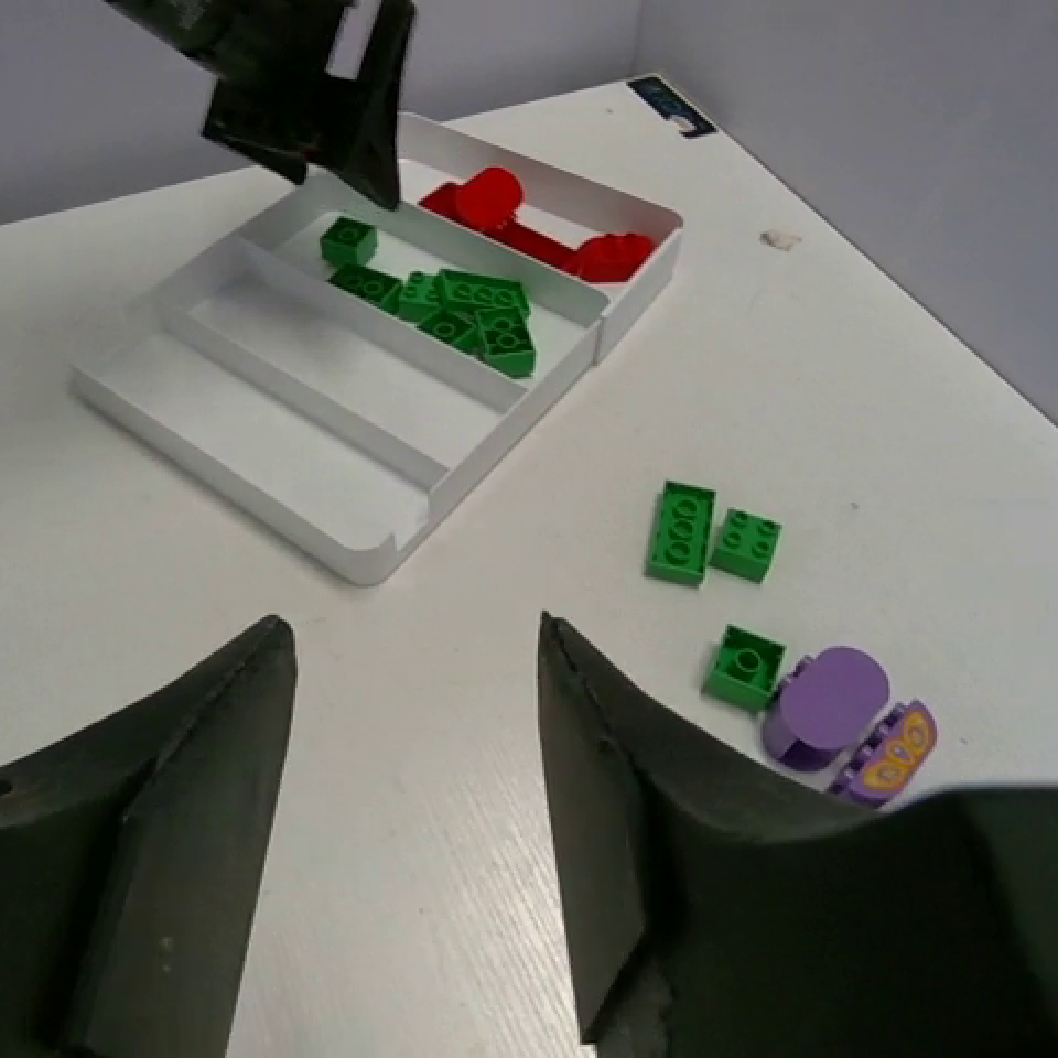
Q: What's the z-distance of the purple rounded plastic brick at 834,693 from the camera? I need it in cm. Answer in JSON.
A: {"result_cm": 42.1}
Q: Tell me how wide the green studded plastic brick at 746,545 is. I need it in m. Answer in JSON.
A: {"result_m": 0.031}
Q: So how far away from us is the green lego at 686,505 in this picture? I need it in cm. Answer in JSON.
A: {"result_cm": 51.7}
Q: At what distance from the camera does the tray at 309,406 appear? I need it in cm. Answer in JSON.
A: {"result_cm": 56.0}
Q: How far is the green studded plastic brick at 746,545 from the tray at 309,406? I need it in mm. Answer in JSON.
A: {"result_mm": 283}
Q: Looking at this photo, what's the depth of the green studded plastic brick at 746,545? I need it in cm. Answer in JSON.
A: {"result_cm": 48.7}
